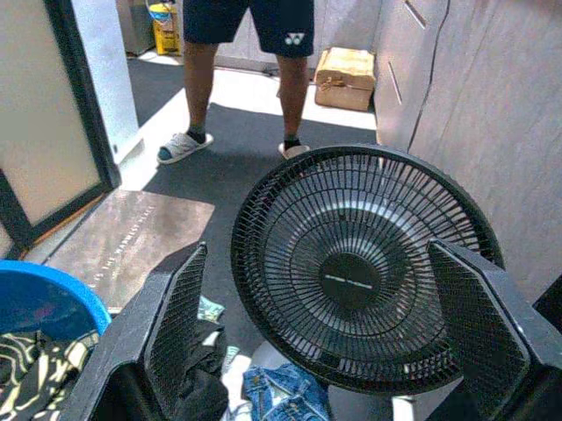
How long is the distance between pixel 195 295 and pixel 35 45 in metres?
1.05

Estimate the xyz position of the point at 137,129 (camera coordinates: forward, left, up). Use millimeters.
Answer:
(1317, 531, 297)

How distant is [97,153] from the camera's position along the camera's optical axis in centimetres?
113.0

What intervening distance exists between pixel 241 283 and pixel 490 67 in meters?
0.58

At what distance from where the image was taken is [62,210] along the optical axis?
3.533 ft

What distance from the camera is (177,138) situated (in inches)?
55.23

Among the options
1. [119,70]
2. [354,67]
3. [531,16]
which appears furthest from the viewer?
[354,67]

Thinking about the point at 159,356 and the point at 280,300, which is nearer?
the point at 159,356

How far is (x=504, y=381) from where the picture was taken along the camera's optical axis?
0.07 m

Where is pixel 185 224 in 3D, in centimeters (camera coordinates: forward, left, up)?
(113.9, 30.3, -5.0)

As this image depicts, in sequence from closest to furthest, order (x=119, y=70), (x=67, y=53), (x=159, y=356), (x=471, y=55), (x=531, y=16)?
(x=159, y=356)
(x=531, y=16)
(x=471, y=55)
(x=67, y=53)
(x=119, y=70)

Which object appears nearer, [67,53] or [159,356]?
[159,356]

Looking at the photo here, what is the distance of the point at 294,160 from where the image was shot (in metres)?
0.42

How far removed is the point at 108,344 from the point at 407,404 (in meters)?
0.89

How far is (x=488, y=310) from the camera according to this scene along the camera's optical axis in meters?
0.08

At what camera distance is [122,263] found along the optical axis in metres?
1.01

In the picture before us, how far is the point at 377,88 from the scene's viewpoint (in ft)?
5.70

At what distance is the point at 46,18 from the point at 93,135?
326 millimetres

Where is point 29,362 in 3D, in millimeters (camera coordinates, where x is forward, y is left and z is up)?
(411, 289, -176)

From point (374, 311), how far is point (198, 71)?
1081 mm

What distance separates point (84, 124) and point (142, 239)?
1.263ft

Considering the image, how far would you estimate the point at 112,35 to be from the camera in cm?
108.6

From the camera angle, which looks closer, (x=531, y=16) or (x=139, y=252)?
(x=531, y=16)
